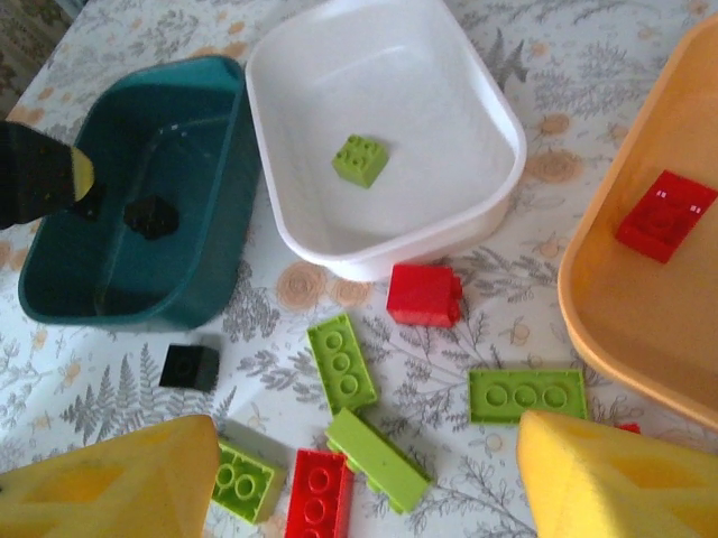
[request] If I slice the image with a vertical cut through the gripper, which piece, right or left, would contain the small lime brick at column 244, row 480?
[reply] Left
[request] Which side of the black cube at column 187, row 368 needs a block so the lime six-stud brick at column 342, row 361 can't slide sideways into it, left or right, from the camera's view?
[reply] Right
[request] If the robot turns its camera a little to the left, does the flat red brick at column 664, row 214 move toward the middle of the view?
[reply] No
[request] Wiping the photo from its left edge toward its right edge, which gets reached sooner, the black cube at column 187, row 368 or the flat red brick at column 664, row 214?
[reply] The black cube
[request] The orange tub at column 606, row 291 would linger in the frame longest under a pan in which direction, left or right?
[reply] Right
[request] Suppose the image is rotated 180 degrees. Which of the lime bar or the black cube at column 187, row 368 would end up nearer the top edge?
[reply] The lime bar
